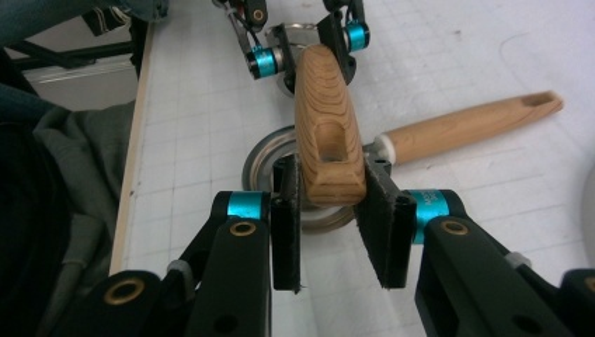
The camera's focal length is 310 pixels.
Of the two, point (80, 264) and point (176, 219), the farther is point (80, 264).
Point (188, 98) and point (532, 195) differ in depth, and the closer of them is point (532, 195).
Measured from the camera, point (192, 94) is 233 millimeters away.
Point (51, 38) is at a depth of 1427 millimeters.
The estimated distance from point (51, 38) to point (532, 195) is 1908 millimeters.
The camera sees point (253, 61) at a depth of 165 millimeters.
